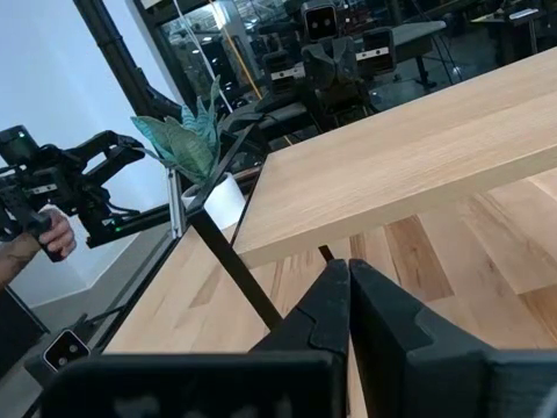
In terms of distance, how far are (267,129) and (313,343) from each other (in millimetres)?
1065

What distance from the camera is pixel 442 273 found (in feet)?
1.105

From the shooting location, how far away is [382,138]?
11.23 inches

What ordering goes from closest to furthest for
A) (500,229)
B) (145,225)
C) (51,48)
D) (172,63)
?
(500,229)
(145,225)
(51,48)
(172,63)

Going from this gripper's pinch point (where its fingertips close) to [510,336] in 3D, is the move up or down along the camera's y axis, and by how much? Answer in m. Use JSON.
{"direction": "down", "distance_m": 0.074}

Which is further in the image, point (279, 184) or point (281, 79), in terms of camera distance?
point (281, 79)

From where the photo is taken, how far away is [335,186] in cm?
24.1

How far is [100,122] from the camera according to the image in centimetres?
314.5

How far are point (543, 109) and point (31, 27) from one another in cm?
342.5

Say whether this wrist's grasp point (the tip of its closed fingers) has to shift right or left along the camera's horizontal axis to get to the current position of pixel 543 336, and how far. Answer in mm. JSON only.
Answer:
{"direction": "right", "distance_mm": 162}

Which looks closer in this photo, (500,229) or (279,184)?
(279,184)

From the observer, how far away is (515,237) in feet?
1.099

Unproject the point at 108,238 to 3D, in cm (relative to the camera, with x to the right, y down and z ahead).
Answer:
(-37.8, 6.6, 88.1)

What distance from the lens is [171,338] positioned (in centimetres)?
43.2

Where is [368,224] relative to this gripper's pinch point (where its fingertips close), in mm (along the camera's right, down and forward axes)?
(26, -10, 87)

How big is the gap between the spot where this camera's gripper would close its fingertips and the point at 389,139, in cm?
19.4

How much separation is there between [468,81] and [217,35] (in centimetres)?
354.4

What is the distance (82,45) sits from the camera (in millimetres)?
3154

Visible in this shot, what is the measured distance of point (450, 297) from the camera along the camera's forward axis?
0.308 meters

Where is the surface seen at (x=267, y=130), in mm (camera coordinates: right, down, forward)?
(-29, -227, 1096)

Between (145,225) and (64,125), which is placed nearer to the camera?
(145,225)

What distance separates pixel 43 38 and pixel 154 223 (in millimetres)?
2768

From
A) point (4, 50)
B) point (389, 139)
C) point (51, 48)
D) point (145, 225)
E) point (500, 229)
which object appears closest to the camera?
point (389, 139)

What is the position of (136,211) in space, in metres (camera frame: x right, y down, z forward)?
(-0.328, 0.007, 0.911)

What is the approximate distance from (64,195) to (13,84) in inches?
91.47

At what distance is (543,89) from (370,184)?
0.480 ft

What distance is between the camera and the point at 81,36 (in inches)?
124.37
